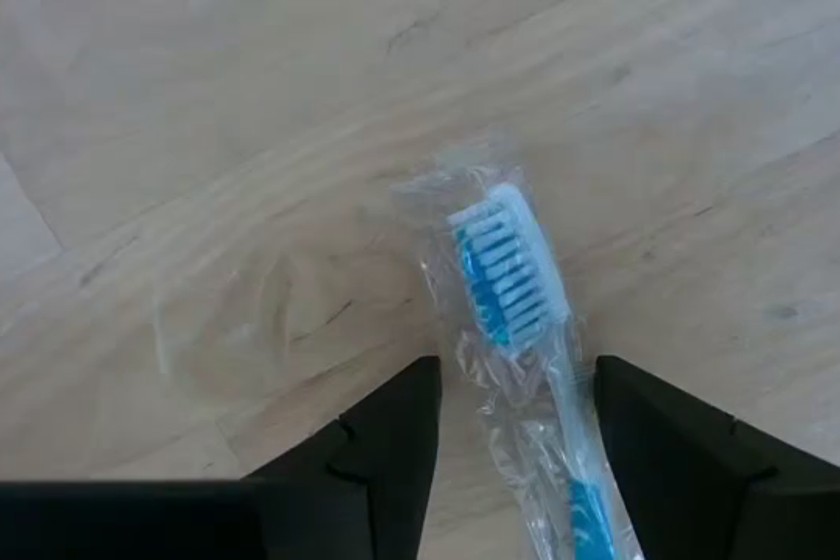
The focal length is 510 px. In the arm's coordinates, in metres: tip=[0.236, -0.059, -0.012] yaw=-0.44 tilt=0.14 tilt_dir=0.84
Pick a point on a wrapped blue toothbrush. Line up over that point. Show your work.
Wrapped blue toothbrush: at (509, 288)
Going straight down, the gripper lands at: (514, 372)
Gap right in the image ≈ -0.003 m
Gap up in the image ≈ 0.022 m
Image right, in the arm's axes = (cos(yaw), sin(yaw)) = (cos(-0.44), sin(-0.44)) = (0.905, -0.426)
Image up, in the arm's axes = (-sin(yaw), cos(yaw)) = (0.426, 0.905)
Move = gap right * image right + gap up * image up = -0.003 * (0.905, -0.426) + 0.022 * (0.426, 0.905) = (0.007, 0.021) m
Target = tip + move = (0.236, -0.059) + (0.007, 0.021) = (0.243, -0.038) m
Length of the move = sqrt(0.007^2 + 0.021^2) = 0.022 m
Already lined up (within 0.02 m)? 0.022 >= 0.02, so no
